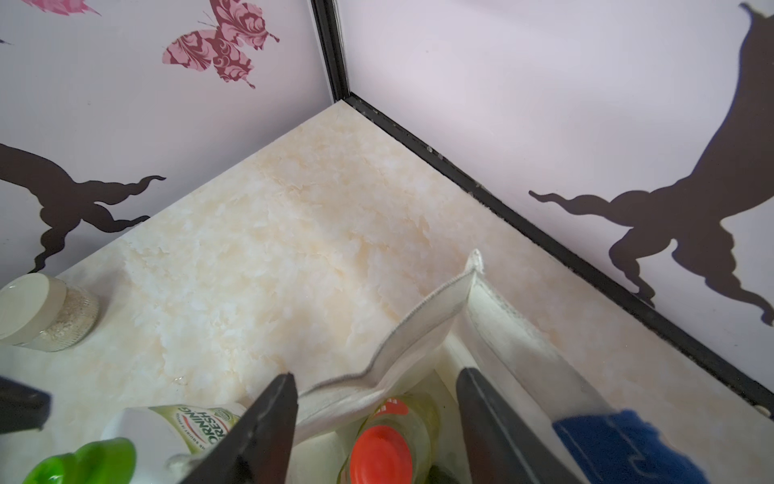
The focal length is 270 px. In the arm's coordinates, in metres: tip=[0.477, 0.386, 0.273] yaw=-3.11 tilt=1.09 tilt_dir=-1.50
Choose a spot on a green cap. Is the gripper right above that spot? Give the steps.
Green cap: at (103, 461)
Where the gripper would land: (394, 424)
Error right in the image ≈ -0.156 m
Error up in the image ≈ -0.024 m
Image right, in the arm's axes = (cos(yaw), sin(yaw)) = (cos(-3.11), sin(-3.11)) = (-1.000, -0.032)
Image up, in the arm's axes = (-sin(yaw), cos(yaw)) = (0.032, -1.000)
Move = error right · image right + error up · image up = -0.156 · (-1.000, -0.032) + (-0.024) · (0.032, -1.000) = (0.155, 0.029) m
Target = tip + move = (0.477, 0.386) + (0.155, 0.029) = (0.632, 0.415) m
Length of the move = √(0.155² + 0.029²) = 0.158 m
Lined up (within 0.02 m)? 0.158 ≥ 0.02, so no
